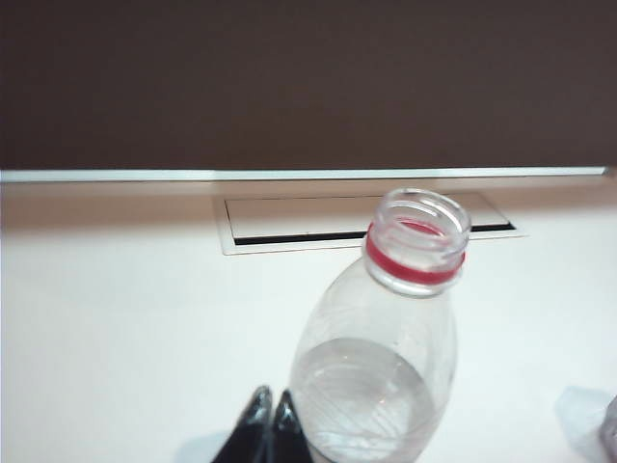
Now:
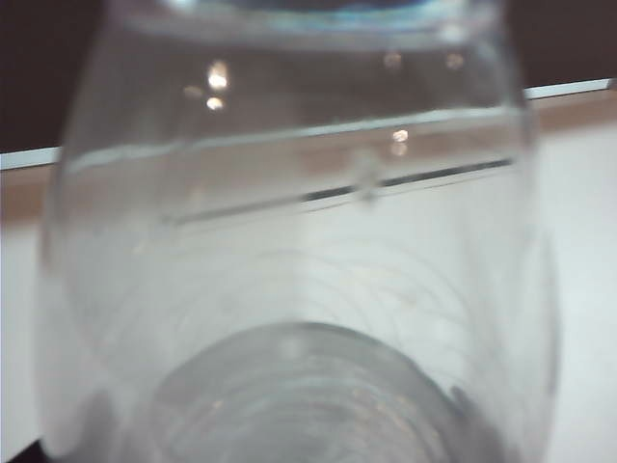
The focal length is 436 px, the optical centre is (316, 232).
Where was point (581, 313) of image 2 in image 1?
[530, 358]
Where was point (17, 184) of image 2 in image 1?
[123, 192]
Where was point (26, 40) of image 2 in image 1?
[155, 91]
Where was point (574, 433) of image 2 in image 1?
[504, 435]
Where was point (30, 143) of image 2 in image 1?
[138, 162]
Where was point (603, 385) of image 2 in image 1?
[532, 409]
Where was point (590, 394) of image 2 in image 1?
[522, 413]
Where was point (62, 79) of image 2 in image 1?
[173, 121]
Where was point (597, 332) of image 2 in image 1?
[538, 373]
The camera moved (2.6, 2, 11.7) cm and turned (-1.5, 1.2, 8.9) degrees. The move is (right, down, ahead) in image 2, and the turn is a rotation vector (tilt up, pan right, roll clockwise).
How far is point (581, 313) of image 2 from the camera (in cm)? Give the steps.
Same point in image 1: (530, 358)
Lens distortion: small
Without the rotation = (530, 358) rotated by (1.5, -1.2, -8.9) degrees = (533, 311)
Shift in x = 533 − 581 = -48 px
Pixels from centre = 533 − 316 = 217 px
Depth = (focal length × move right − pixels from centre × move ahead) ÷ shift = (436 × 2.6 − 217 × 11.7) ÷ (-48) = (1133.6 − 2538.9) ÷ (-48) = -1405.3 ÷ (-48) = 29.3 cm
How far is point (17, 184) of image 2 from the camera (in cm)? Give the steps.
Same point in image 1: (123, 192)
Lens distortion: small
Without the rotation = (123, 192) rotated by (1.5, -1.2, -8.9) degrees = (107, 212)
Shift in x = 107 − 17 = 90 px
Pixels from centre = 107 − 316 = -209 px
Depth = (focal length × move right − pixels from centre × move ahead) ÷ shift = (436 × 2.6 − (-209) × 11.7) ÷ 90 = (1133.6 − (-2445.3)) ÷ 90 = 3578.9 ÷ 90 = 39.8 cm
